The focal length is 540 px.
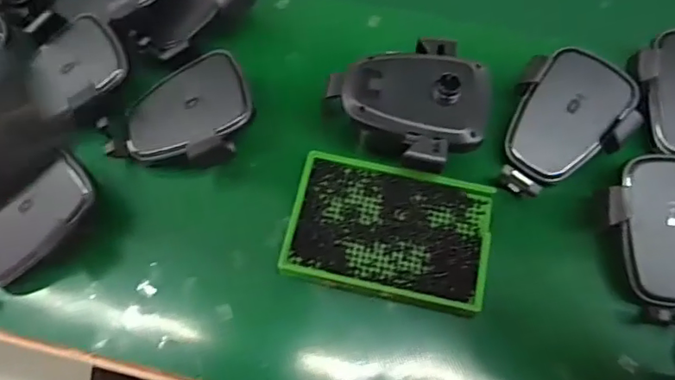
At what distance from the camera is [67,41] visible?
0.421 metres

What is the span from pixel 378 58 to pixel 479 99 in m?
0.076

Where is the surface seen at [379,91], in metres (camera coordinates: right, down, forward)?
(0.028, -0.067, 0.368)

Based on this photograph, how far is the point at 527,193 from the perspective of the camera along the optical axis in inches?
15.46

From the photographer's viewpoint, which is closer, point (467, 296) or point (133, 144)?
point (467, 296)

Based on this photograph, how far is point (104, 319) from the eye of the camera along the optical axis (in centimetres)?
37.7

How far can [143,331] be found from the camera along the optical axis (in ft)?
1.232

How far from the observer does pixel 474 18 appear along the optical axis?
0.498 m

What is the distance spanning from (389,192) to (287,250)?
86 mm

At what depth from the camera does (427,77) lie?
381 millimetres

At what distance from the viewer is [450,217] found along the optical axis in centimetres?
39.2

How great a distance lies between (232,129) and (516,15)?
0.272m

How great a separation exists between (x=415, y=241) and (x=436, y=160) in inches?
2.38

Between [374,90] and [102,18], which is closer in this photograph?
[374,90]

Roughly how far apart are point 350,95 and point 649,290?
0.241m

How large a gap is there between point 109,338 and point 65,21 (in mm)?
249

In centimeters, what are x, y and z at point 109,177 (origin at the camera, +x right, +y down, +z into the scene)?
(-18.1, -1.0, 43.2)

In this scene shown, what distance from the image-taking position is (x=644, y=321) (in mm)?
377

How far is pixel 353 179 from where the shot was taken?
0.401 meters

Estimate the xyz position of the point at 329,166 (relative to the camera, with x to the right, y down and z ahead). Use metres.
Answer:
(-0.006, -0.018, 0.404)
